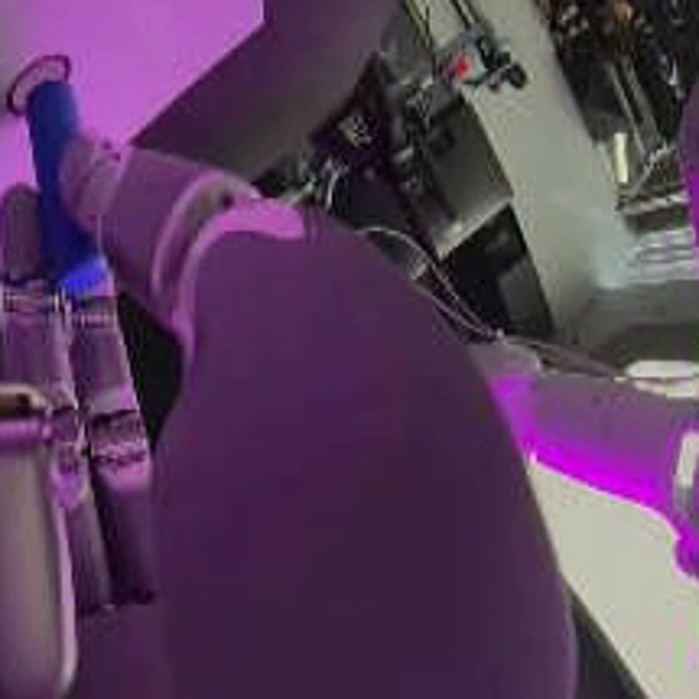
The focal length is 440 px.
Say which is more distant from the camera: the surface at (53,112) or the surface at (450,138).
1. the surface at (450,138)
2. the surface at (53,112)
1
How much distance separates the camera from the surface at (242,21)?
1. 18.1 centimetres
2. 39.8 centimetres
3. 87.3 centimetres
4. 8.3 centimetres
1
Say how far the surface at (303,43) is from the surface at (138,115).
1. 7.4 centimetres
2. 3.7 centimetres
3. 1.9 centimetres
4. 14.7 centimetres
4
